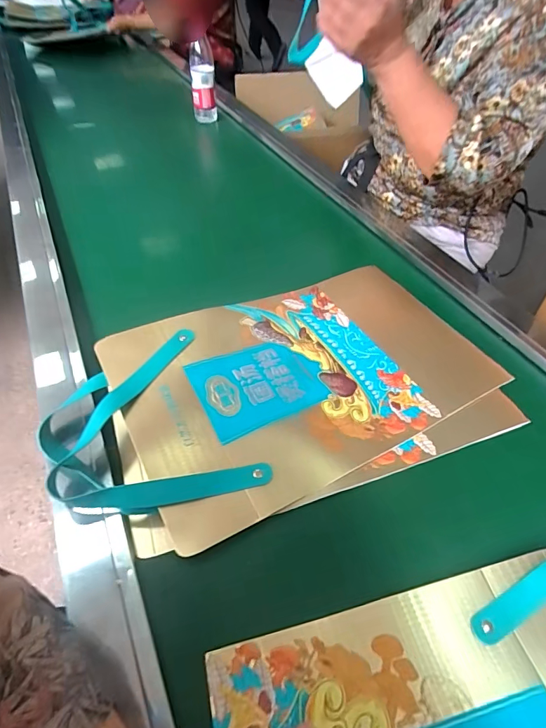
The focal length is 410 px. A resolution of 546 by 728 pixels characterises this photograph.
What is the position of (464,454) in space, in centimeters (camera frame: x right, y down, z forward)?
(22.4, 10.6, 48.4)

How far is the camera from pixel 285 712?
32.5cm

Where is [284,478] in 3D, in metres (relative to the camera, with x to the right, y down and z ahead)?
(0.012, 0.124, 0.446)

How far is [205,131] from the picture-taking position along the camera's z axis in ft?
4.533

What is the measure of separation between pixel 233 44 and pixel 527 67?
2.230 meters

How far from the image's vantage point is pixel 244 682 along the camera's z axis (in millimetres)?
335

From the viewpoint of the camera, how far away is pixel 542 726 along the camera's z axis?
1.042 feet

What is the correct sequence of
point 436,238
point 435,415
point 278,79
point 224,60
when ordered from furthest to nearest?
point 224,60
point 278,79
point 436,238
point 435,415

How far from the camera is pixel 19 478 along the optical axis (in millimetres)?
1151

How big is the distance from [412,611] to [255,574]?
14.7 centimetres

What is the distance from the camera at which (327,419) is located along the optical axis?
49.3 centimetres

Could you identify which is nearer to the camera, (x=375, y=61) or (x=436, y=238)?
(x=375, y=61)

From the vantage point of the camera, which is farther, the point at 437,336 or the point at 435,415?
the point at 437,336

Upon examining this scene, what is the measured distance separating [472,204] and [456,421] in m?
0.580

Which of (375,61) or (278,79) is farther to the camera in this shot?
(278,79)

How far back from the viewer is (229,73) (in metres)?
2.397

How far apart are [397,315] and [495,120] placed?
1.172ft

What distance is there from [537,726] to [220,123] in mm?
1498

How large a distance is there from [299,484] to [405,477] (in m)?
0.122

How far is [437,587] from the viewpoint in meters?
0.379

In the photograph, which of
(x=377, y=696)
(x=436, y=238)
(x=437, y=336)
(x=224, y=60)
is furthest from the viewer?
(x=224, y=60)

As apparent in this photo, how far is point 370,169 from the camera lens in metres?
0.943

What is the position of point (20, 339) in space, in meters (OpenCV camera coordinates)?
(-0.920, -0.088, 1.509)
